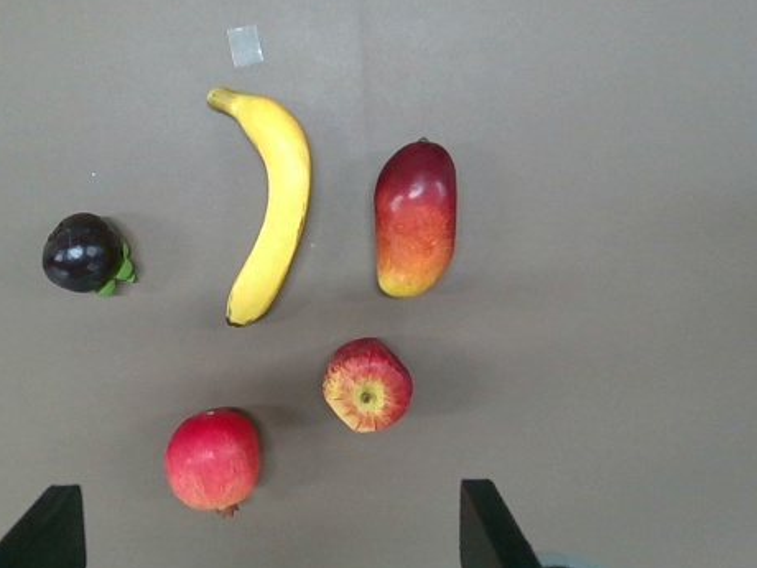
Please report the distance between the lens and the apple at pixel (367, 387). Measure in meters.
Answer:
0.48m.
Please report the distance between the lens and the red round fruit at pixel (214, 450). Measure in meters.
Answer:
0.50m.
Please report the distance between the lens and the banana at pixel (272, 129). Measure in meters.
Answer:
0.49m.
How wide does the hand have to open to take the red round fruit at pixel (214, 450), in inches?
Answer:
3in.
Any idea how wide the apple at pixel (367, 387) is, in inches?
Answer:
3in.
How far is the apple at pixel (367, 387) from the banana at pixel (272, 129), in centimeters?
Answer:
21cm.
